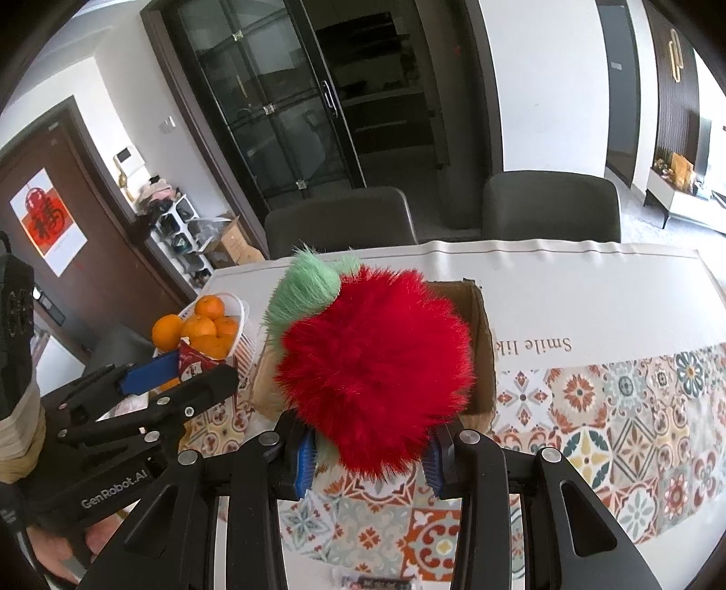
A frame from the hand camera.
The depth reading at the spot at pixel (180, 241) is 59.9 in.
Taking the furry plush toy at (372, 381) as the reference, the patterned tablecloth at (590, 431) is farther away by 7.2 in.
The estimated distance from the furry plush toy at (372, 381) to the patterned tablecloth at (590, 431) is 14.7 in.
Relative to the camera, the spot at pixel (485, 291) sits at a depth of 17.9 in.
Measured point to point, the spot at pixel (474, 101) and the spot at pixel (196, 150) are 60.9 in apart.
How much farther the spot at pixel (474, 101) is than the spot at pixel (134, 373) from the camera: 35.3 in.
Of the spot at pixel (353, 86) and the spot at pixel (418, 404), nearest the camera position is the spot at pixel (418, 404).
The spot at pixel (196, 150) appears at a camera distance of 47.5 in.
